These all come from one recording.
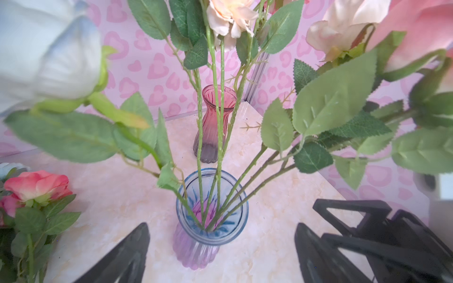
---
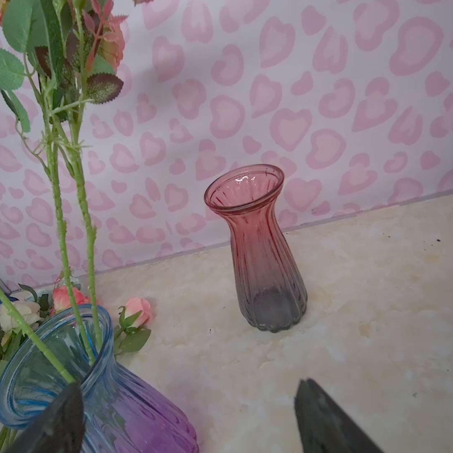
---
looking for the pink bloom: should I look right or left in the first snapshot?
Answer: left
